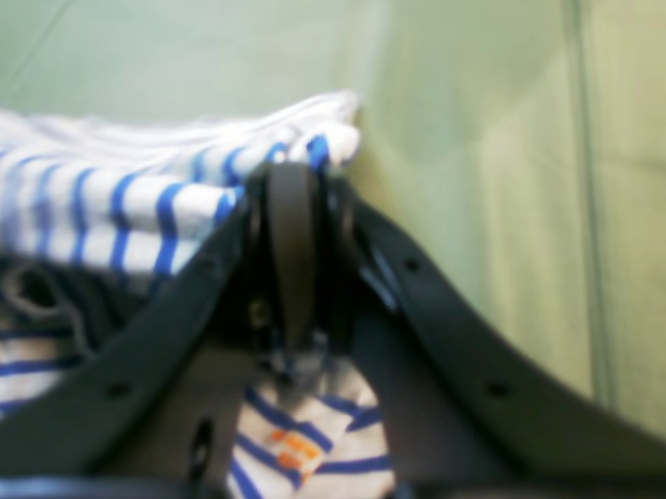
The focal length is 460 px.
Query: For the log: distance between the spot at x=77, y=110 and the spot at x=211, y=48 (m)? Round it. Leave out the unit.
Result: 0.10
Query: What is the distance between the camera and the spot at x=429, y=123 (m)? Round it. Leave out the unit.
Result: 0.28
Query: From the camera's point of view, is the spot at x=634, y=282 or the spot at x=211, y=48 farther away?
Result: spot at x=211, y=48
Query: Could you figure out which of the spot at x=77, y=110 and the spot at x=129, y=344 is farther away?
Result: spot at x=77, y=110
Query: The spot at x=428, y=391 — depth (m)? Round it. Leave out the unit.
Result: 0.07
